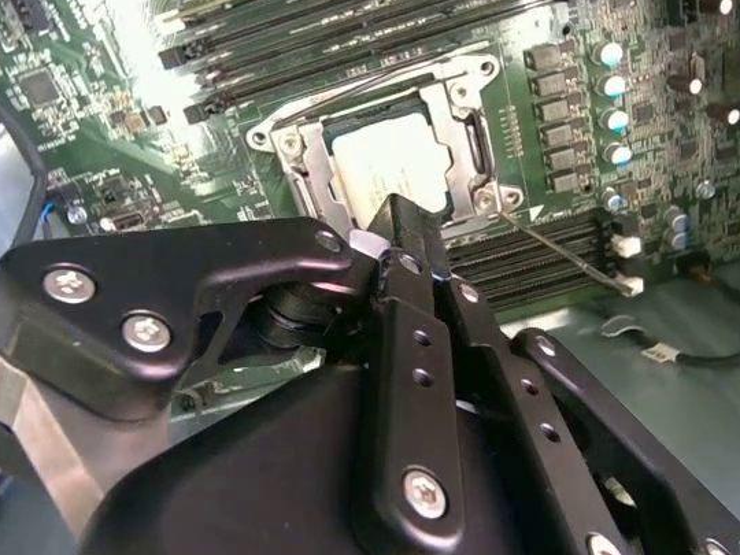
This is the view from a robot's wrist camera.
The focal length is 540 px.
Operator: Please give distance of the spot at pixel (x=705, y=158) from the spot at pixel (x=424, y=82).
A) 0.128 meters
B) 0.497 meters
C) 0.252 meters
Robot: A
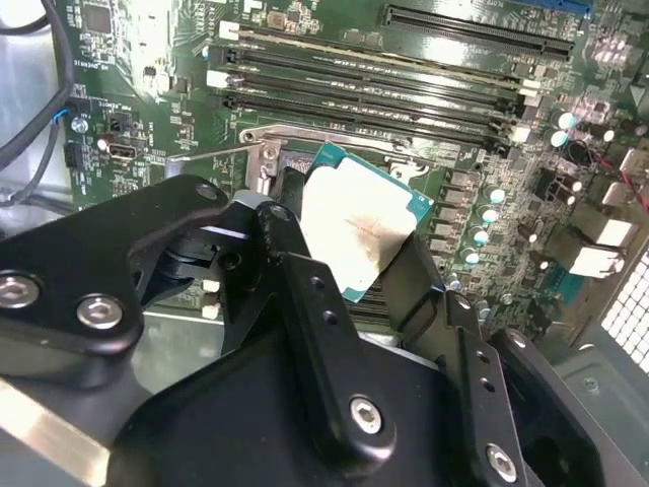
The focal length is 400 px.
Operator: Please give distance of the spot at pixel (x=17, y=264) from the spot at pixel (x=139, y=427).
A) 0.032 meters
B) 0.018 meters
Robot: A
